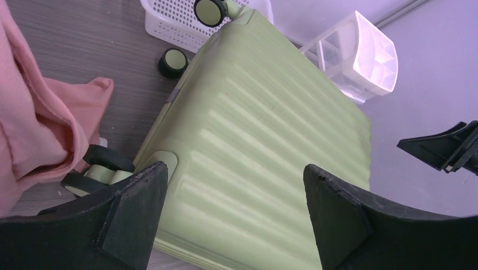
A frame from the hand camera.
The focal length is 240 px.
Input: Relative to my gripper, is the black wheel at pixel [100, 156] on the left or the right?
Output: left
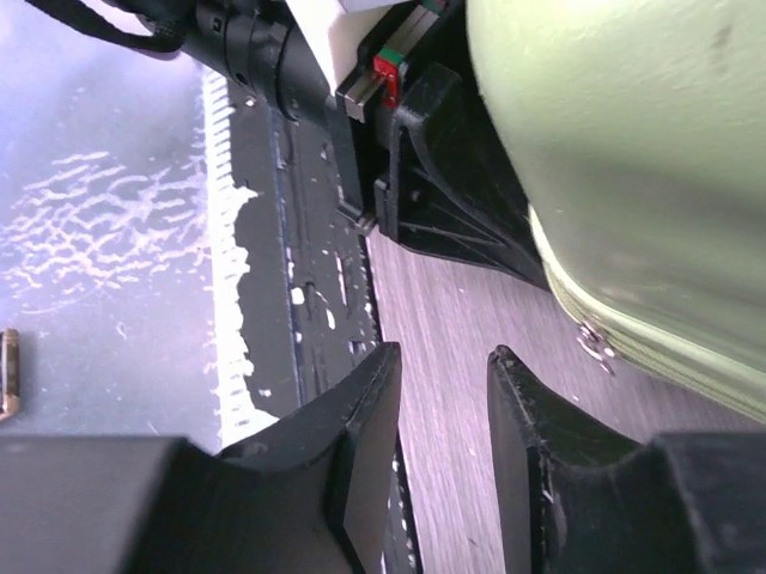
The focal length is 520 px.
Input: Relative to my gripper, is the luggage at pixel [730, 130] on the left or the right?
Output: right
